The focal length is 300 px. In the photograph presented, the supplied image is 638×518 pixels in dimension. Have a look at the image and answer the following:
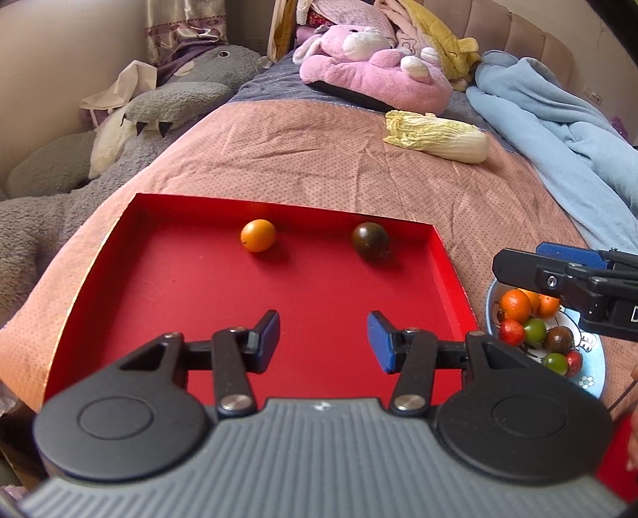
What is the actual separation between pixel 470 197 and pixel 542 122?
586 millimetres

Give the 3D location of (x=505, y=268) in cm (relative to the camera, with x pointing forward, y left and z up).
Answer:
(13.9, -9.9, -1.2)

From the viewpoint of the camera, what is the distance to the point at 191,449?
0.142ft

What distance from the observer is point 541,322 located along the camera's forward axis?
0.839 feet

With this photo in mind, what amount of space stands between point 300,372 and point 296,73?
0.765 m

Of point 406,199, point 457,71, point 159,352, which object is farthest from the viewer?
point 457,71

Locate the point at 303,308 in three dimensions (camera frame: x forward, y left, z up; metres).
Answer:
(0.251, 0.017, -0.054)

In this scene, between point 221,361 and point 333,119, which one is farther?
point 333,119

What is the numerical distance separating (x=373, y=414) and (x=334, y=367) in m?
0.172

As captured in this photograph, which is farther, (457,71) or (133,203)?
(457,71)

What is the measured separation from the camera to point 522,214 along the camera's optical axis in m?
0.415

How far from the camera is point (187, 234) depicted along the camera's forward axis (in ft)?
0.916

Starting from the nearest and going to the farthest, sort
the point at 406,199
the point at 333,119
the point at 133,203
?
the point at 133,203, the point at 406,199, the point at 333,119

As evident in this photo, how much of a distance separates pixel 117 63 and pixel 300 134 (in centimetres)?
117.6

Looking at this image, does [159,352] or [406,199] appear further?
[406,199]

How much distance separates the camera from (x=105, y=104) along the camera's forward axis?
82.6 centimetres

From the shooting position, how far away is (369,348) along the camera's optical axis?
235 mm

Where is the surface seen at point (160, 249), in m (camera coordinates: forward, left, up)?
(0.259, 0.159, -0.004)

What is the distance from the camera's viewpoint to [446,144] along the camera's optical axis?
0.485 meters

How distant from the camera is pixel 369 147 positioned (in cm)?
47.4

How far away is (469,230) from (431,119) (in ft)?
0.807

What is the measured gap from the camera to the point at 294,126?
0.475 metres

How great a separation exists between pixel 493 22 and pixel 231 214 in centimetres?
209.3
